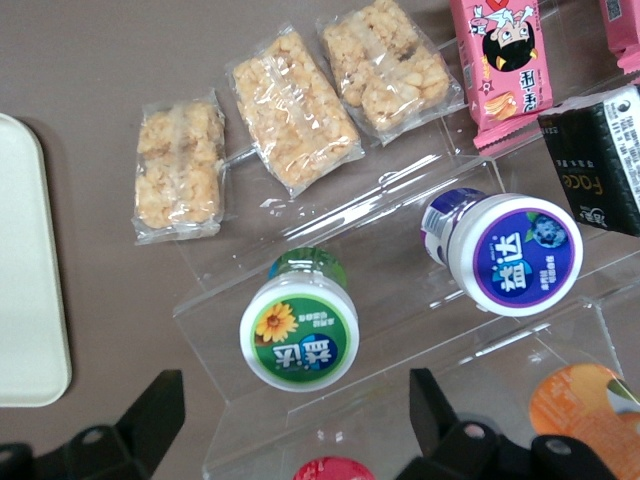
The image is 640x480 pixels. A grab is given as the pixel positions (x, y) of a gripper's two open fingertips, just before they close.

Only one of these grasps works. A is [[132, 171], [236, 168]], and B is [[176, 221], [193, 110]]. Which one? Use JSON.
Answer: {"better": "A", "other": "finger_hits_object"}

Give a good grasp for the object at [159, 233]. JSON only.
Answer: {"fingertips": [[129, 170], [239, 164]]}

